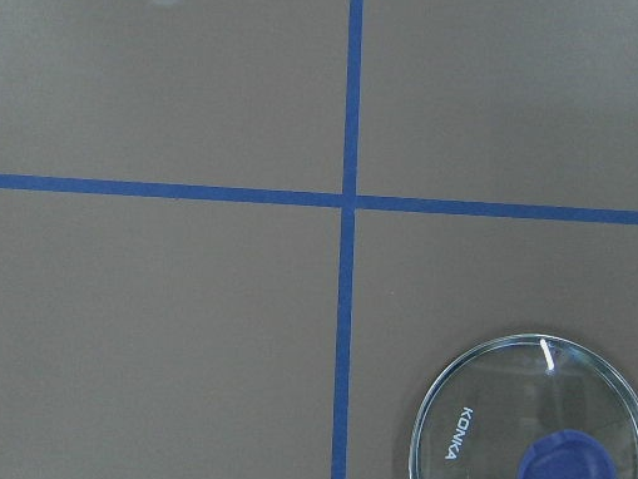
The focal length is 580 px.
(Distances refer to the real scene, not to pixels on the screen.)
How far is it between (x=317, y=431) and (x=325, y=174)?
0.18 meters

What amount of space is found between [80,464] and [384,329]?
228 millimetres

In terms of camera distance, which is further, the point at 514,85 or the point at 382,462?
the point at 514,85

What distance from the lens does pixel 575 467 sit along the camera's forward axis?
364 mm

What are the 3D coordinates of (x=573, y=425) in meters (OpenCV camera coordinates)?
(0.181, 0.133, 0.421)

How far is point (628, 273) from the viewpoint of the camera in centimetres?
43.6

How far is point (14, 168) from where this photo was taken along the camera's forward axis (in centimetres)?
40.9

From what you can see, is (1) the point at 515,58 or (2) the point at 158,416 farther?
(1) the point at 515,58

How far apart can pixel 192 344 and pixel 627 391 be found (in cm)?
30.9

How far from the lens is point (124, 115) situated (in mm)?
418

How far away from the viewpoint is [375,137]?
16.96 inches

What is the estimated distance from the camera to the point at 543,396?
0.42 meters

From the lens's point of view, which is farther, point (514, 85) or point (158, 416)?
point (514, 85)

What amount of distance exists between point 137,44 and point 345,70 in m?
0.15

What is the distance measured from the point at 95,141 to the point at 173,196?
0.07 meters

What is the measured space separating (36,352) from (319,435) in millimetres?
204

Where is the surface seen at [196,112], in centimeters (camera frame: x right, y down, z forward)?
(-9.0, -9.3, 42.2)

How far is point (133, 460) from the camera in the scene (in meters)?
0.40

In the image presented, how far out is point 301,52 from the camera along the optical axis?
0.43 meters

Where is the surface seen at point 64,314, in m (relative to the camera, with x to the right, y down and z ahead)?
(-0.177, 0.052, 0.402)

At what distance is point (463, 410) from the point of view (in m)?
0.42
